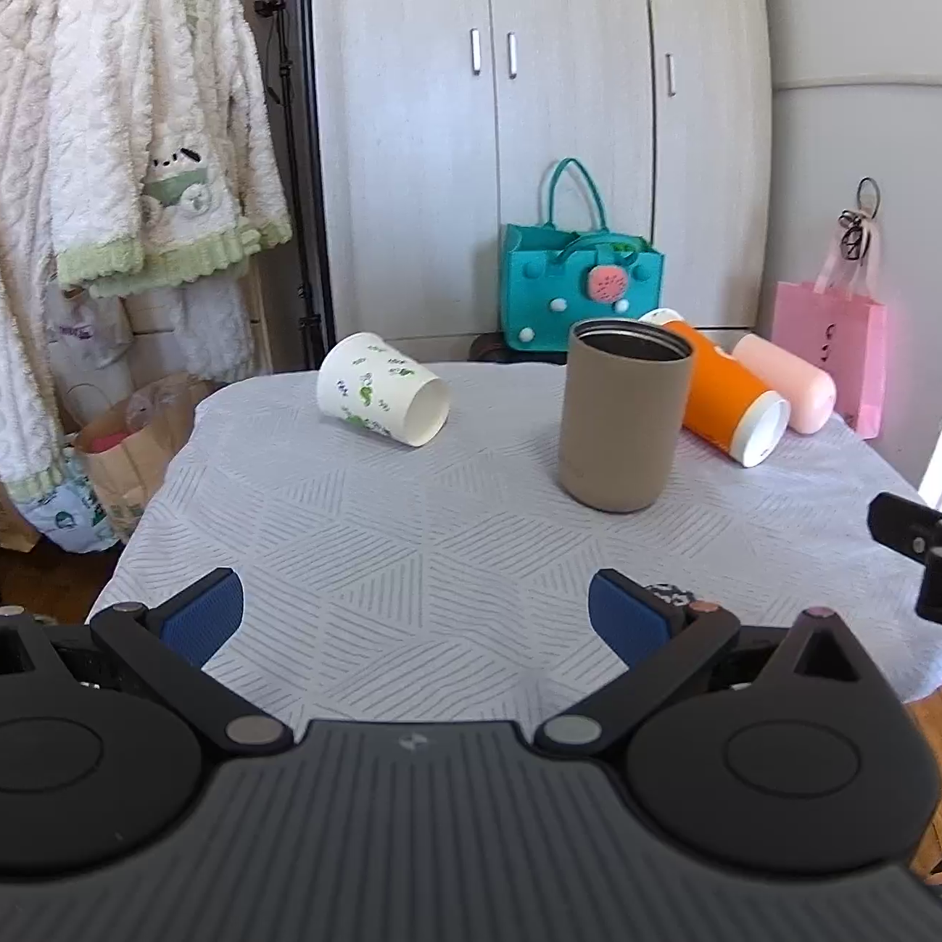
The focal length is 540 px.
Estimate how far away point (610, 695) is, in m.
0.07
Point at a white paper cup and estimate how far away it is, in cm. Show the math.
Position in the image: (373, 386)
Endpoints: (323, 364), (448, 412)
Size in the image = sqrt((448 - 323)^2 + (412 - 364)^2) = 134 px
Real size: about 9.7 cm
Distance from the camera = focal length * real size / size in the image = 540 * 9.7 / 134 = 39.1 cm
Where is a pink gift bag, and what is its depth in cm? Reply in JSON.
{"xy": [828, 325], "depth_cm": 80.4}
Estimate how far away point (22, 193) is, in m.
0.62
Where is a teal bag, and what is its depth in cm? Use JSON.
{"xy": [558, 278], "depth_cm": 86.8}
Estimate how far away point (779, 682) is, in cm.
6.0
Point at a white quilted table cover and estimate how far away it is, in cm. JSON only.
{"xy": [421, 583], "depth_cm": 27.1}
